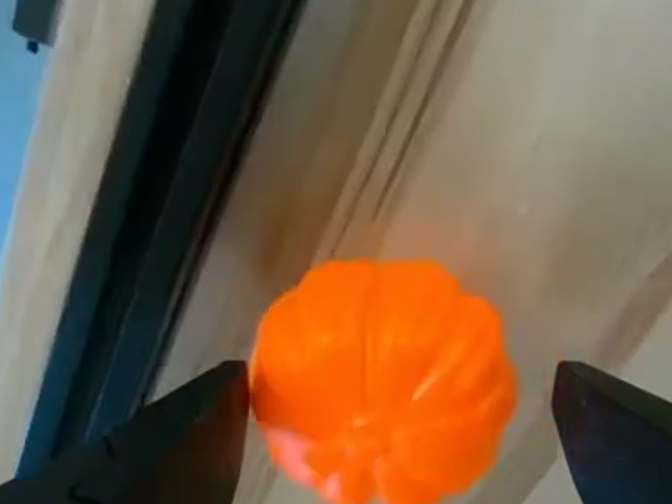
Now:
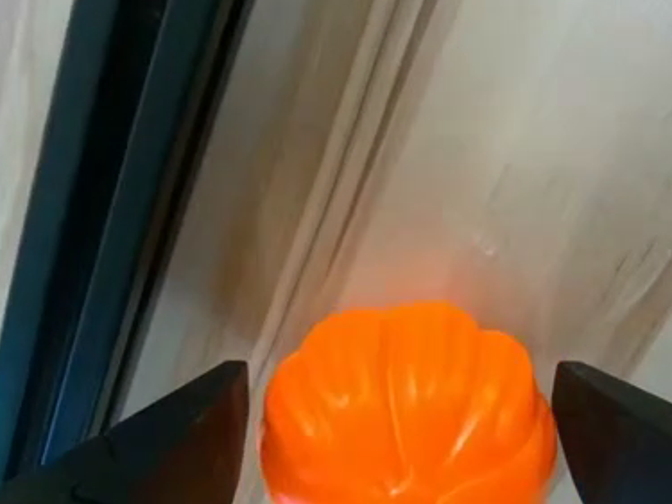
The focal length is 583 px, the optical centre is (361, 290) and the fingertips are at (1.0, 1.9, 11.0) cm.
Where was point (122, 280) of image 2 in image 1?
[180, 240]
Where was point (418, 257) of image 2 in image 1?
[452, 217]
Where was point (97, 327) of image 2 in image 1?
[156, 279]
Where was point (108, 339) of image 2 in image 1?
[165, 289]
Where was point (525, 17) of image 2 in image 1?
out of view
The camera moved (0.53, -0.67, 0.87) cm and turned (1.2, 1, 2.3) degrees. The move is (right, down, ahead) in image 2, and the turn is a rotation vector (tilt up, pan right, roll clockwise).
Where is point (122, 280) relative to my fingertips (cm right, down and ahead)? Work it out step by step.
Match in image 1: (180, 240)
Lens distortion: small
With the camera's turn undone = (180, 240) rotated by (-1.2, -1, -2.3) degrees = (167, 260)
Shift in x = 167 - 122 = 45 px
Pixels from centre = 167 - 361 = -194 px
Depth = (focal length * move right - pixels from centre * move ahead) / shift = (583 * 0.53 - (-194) * 0.87) / 45 = (308.99 - (-168.78)) / 45 = 477.77 / 45 = 10.6 cm
Right of the camera = (x - centre x) * depth / focal length = (122 - 361) * 10.6 / 583 = -4.3 cm
Down from the camera = (y - centre y) * depth / focal length = (280 - 290) * 10.6 / 583 = -0.2 cm
From the fingertips = (right, down, depth) - fingertips = (-4.3, -0.2, 10.6) - (1.0, 1.9, 11.0) = (-5.3, -2.1, -0.4) cm
Between the fingers? no
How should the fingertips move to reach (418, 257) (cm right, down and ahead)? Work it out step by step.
Match in image 1: (452, 217)
Lens distortion: small
With the camera's turn undone = (452, 217) rotated by (-1.2, -1, -2.3) degrees = (439, 226)
Shift in y = 226 - 257 = -31 px
Pixels from centre = 226 - 290 = -64 px
Depth = (focal length * move down - pixels from centre * move ahead) / shift = (583 * (-0.67) - (-64) * 0.87) / (-31) = (-390.61 - (-55.68)) / (-31) = -334.93 / (-31) = 10.8 cm
Right of the camera = (x - centre x) * depth / focal length = (418 - 361) * 10.8 / 583 = 1.1 cm
Down from the camera = (y - centre y) * depth / focal length = (257 - 290) * 10.8 / 583 = -0.6 cm
From the fingertips = (right, down, depth) - fingertips = (1.1, -0.6, 10.8) - (1.0, 1.9, 11.0) = (0.1, -2.5, -0.2) cm
Between the fingers? no
